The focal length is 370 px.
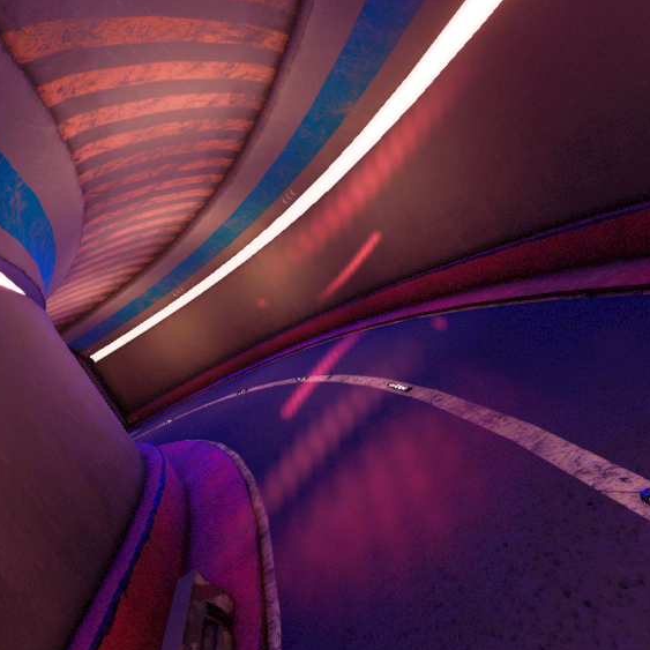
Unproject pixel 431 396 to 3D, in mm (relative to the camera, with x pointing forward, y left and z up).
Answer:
(9104, -2639, -1757)

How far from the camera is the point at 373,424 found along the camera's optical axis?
31.2 feet

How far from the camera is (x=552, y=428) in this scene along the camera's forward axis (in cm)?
583

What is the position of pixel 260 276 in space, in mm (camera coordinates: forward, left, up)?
(28868, 4986, 3814)

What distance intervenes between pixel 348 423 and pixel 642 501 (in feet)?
23.1

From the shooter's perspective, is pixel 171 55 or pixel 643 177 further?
pixel 171 55

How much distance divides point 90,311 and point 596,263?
3729 cm

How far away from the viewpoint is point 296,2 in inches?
442

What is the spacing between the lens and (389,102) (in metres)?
14.7

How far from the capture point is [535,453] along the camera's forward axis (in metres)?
5.58

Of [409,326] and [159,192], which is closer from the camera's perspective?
[409,326]

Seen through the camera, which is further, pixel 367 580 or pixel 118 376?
pixel 118 376

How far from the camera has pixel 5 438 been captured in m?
6.33

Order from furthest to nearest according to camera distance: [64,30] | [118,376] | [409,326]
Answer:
1. [118,376]
2. [409,326]
3. [64,30]

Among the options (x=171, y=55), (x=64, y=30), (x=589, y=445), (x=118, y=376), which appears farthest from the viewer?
(x=118, y=376)

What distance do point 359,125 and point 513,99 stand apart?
7.09 meters

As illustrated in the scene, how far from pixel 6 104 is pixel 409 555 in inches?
474

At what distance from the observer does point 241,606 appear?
6.01 m

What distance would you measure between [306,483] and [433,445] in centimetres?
320

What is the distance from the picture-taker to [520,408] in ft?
22.1

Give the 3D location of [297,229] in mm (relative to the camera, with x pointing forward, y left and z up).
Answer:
(24085, 1778, 6308)

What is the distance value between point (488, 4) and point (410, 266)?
10693 mm

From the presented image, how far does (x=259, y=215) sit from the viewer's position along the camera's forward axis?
2483 centimetres
